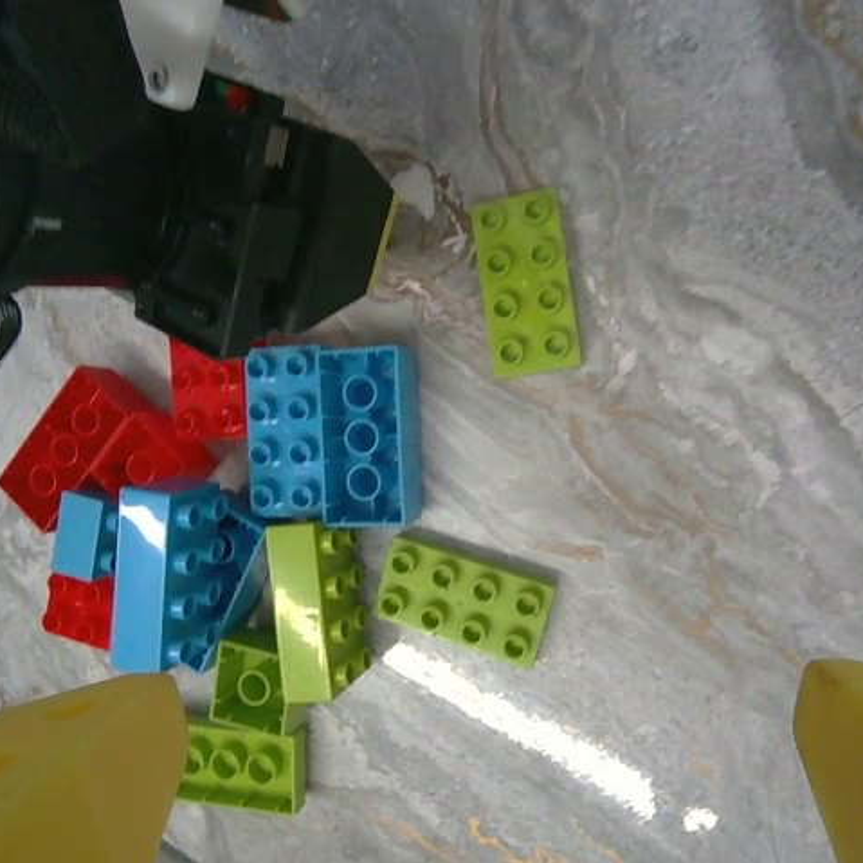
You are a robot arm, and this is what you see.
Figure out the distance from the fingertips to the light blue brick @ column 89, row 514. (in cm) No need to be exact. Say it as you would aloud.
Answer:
Twenty-three centimetres.
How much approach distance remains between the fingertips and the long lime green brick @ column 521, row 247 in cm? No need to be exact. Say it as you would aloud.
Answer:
Nineteen centimetres.
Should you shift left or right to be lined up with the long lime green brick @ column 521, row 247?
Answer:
Right.
